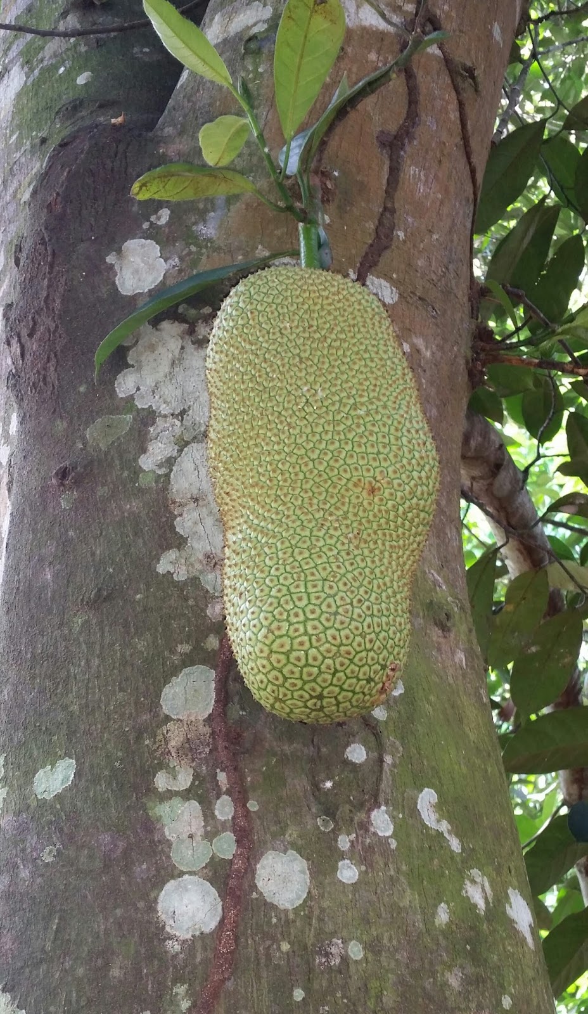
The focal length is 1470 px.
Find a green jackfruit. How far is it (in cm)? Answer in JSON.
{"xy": [317, 490], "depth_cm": 97.9}
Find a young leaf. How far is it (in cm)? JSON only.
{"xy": [172, 301], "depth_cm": 112.8}
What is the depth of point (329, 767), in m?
0.990
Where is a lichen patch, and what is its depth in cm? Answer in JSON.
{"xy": [283, 878], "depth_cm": 93.9}
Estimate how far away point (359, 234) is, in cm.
122.9
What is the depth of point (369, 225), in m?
1.240
